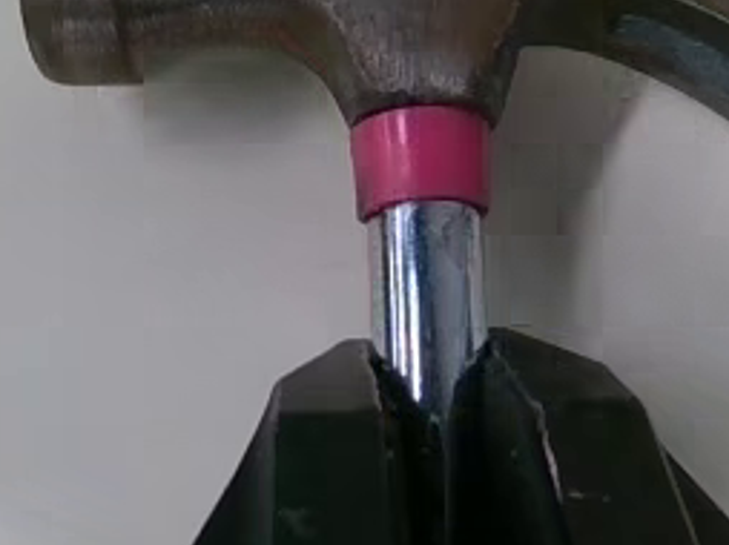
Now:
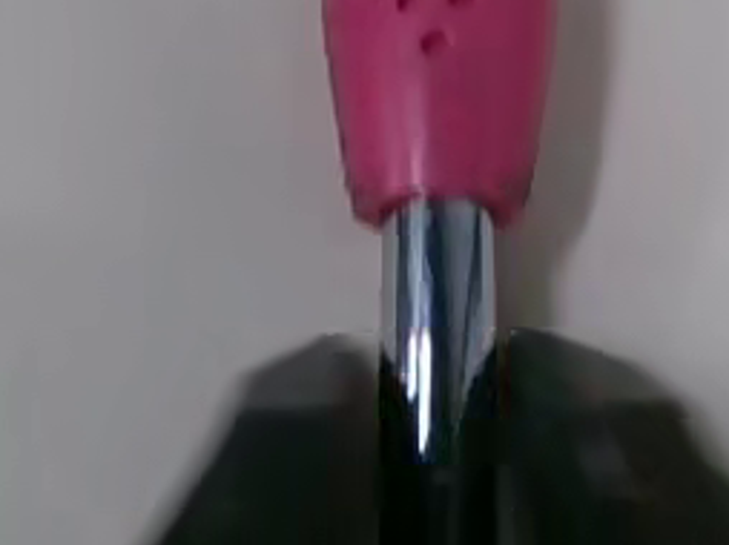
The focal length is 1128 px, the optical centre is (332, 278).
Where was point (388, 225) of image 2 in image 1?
moved
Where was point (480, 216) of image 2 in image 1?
moved
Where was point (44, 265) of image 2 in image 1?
out of view
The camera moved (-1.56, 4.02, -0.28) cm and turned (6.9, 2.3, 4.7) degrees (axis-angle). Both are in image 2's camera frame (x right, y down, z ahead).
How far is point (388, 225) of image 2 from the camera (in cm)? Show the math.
In image 1: it moved, so can't triangulate
Depth by eye ≈ 9.8 cm
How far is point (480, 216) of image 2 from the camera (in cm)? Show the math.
In image 1: it moved, so can't triangulate
Depth by eye ≈ 9.7 cm
